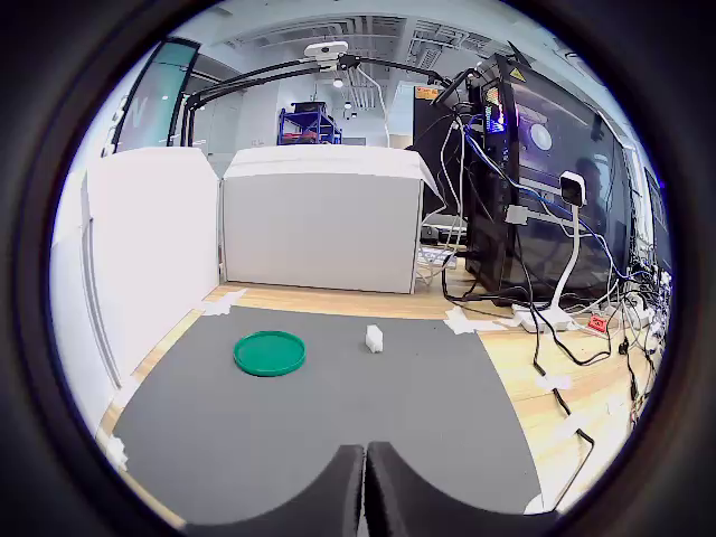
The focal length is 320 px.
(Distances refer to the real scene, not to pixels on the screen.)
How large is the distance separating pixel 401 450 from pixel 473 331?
24.0 centimetres

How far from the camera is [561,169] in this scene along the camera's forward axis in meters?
0.41

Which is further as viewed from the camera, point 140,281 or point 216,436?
point 140,281

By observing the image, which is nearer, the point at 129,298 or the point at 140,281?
the point at 129,298

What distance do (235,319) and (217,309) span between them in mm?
49

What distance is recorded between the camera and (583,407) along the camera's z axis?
212mm

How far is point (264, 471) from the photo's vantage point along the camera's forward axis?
17.6 cm

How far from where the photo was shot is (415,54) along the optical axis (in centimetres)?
345.4

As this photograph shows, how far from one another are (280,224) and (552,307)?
1.561 ft

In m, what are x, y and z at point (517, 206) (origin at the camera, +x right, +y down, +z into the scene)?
(0.248, -0.113, 0.432)

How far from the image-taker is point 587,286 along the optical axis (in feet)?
1.59

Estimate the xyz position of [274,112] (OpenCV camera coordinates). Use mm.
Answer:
(-1358, -2593, 4094)

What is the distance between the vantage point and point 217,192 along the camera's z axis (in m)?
0.48

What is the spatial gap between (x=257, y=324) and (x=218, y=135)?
441.6 centimetres

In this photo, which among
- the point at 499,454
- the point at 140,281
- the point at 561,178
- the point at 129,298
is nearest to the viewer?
the point at 499,454

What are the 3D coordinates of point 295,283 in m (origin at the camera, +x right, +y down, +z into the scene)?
(-0.112, 0.010, 0.542)

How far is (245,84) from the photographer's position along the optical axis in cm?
46.6

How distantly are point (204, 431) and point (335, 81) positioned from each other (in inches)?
222.98

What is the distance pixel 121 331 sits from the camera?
0.23m

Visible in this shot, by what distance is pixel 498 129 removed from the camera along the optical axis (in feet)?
1.44

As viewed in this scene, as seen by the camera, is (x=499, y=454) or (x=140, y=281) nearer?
(x=499, y=454)

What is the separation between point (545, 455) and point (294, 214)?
49.9 cm

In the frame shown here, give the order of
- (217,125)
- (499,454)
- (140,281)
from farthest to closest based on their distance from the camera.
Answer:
(217,125) > (140,281) > (499,454)
